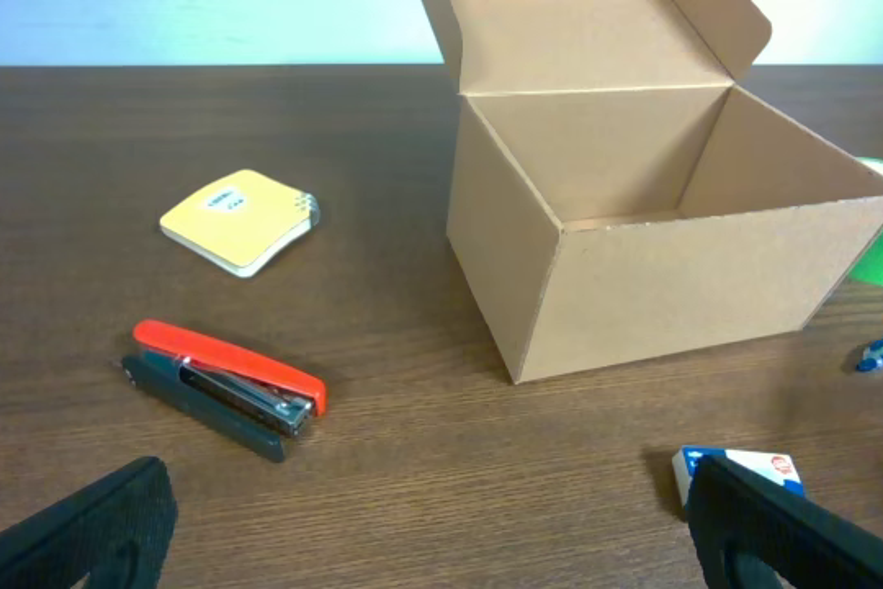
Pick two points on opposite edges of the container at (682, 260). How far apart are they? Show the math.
Actual size ~ 21.8 cm
Edge pixels: (450, 193), (850, 156)
Apparent size = sqrt((850 - 450)**2 + (193 - 156)**2) = 402 px
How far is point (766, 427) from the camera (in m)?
0.28
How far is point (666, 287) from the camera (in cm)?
26.0
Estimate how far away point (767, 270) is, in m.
0.27
